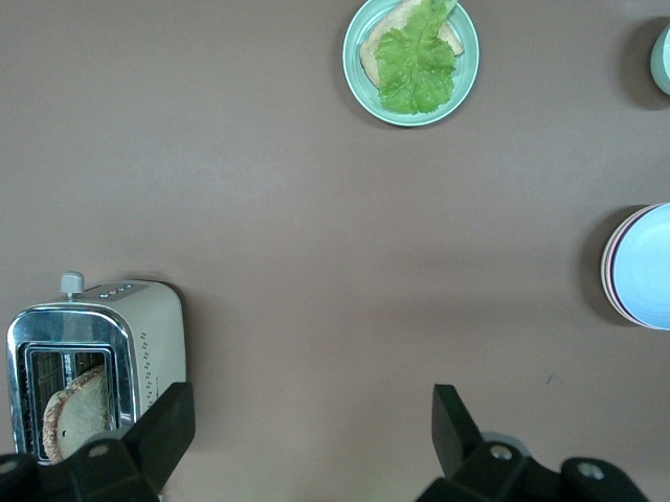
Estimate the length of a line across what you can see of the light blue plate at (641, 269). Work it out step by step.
Physical size ≈ 16.0 cm
Opposite edges: (641, 217), (641, 322)
Size in the image = 322 − 217 = 105 px
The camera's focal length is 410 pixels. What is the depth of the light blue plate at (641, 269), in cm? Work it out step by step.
Distance from the camera = focal length × physical size / size in the image = 410 × 16.0 / 105 = 62.5 cm
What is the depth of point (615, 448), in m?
0.683
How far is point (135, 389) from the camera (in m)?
0.492
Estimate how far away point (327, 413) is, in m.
0.674
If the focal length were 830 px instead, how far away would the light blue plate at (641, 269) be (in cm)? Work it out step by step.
Distance from the camera = focal length × physical size / size in the image = 830 × 16.0 / 105 = 126.5 cm
